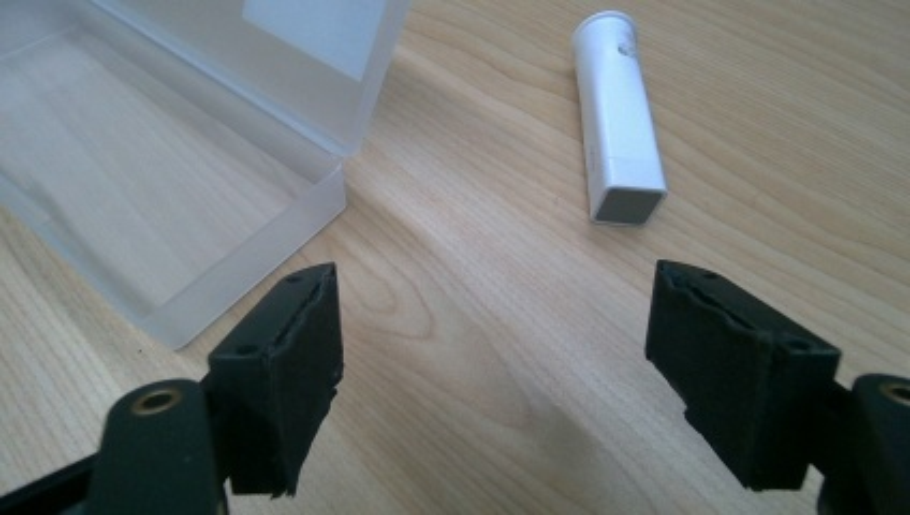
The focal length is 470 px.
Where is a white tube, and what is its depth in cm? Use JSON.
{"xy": [627, 187], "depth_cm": 14.1}
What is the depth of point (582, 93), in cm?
17.8
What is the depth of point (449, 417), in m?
0.122
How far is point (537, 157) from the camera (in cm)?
17.3
